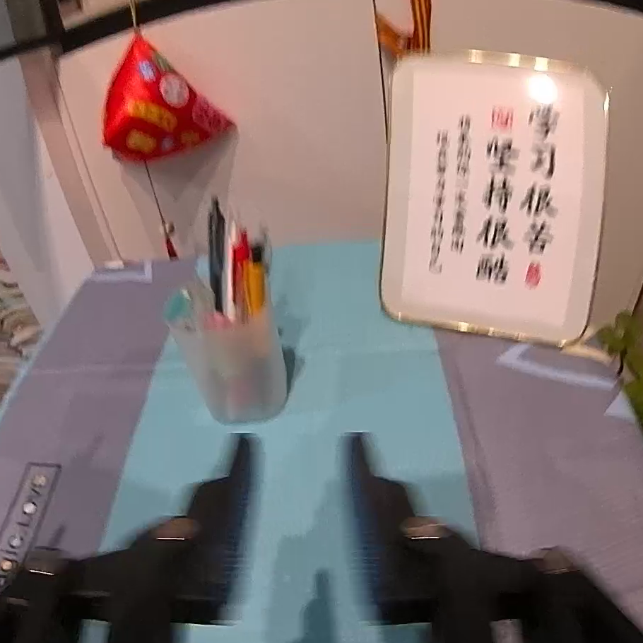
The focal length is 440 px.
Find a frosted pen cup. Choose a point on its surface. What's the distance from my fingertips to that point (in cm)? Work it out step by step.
Where the fingertips would meet: at (306, 452), depth ≈ 12.9 cm
Frosted pen cup: at (237, 364), depth ≈ 28.6 cm
Forward = object depth - fingertip depth = 28.6 - 12.9 = 15.7 cm
Right of the fingertips ≈ -4.5 cm
Down from the fingertips ≈ -1.5 cm
Total distance = √(forward² + right² + down²) = √(15.7² + (-4.5)² + (-1.5)²) = 16.4 cm
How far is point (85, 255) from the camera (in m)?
0.73
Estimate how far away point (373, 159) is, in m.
0.63
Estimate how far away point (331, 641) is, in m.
0.20
